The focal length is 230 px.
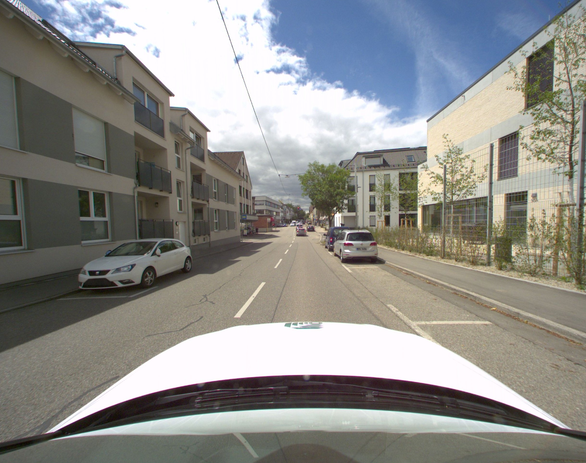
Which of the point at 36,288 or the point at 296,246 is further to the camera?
the point at 296,246

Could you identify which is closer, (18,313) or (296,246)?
(18,313)

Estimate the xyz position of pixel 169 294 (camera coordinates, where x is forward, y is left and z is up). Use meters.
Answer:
(5.95, 3.09, -1.56)

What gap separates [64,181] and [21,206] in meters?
1.70

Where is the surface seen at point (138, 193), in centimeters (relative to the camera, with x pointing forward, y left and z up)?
(1270, 820, 202)

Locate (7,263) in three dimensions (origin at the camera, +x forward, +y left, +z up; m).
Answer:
(6.73, 7.93, -0.87)

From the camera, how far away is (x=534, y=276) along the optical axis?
5.91 m

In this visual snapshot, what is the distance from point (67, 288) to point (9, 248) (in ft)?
7.09

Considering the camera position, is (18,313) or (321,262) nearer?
(18,313)

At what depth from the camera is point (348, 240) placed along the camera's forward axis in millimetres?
10833

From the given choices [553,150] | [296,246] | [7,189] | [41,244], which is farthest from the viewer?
[296,246]

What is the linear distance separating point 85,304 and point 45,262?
3.93 m

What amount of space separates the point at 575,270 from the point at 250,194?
49082 mm

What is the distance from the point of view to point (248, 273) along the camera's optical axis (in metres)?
8.55

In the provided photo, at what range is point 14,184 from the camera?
830 centimetres

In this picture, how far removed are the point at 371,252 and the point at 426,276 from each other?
12.1 ft

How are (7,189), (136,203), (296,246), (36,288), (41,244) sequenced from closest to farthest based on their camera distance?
(36,288)
(41,244)
(7,189)
(136,203)
(296,246)

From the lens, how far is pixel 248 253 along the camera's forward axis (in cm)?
1612

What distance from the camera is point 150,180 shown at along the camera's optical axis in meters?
12.8

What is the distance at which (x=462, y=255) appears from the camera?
860 centimetres

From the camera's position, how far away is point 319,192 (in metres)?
22.6

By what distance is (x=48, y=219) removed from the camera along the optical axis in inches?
308

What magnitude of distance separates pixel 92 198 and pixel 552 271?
15.4 metres
